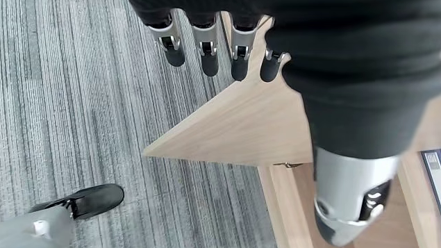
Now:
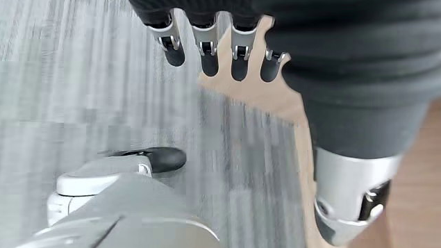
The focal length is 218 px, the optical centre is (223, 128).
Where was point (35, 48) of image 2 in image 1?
out of view
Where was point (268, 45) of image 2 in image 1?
on the gripper
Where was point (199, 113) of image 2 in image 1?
[153, 182]
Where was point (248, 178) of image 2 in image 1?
[219, 236]
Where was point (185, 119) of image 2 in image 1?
[137, 196]
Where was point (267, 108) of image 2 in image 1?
[227, 160]
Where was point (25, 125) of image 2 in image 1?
out of view
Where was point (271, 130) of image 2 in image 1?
[234, 174]
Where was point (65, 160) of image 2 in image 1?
out of view
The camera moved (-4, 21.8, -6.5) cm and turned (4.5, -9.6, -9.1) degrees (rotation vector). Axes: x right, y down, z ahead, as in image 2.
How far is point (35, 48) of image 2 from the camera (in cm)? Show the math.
Same point in image 1: out of view, so can't triangulate
Depth ≈ 54.4 cm
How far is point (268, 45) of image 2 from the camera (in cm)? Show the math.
Same point in image 1: it moves with the camera, so can't triangulate
Depth ≈ 7.2 cm
